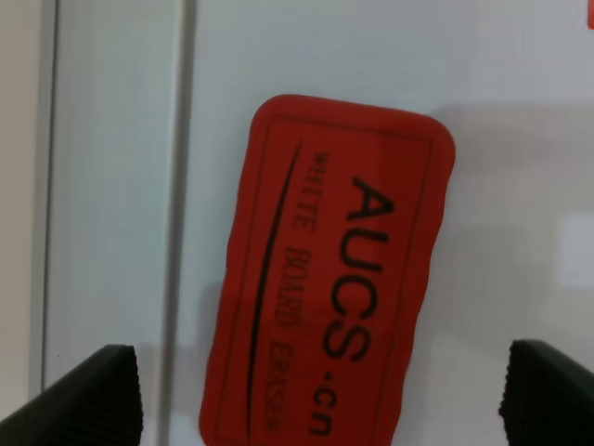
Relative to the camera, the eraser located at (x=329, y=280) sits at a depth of 5.7 in.
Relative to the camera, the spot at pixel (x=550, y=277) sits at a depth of 5.7 in.
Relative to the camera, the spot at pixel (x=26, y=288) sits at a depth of 6.8 in.
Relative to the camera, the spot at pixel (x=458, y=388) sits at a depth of 6.0 in.
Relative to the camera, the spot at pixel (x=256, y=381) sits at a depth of 5.9 in.
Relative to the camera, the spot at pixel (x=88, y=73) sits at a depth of 6.6 in.
